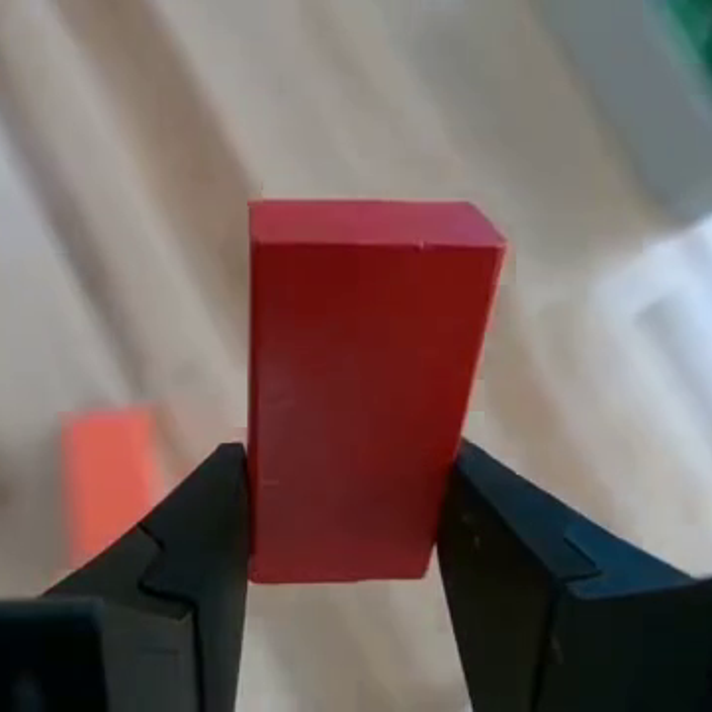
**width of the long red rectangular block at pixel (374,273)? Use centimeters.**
2.9 cm

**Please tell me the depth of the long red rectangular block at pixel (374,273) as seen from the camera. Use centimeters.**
7.8 cm

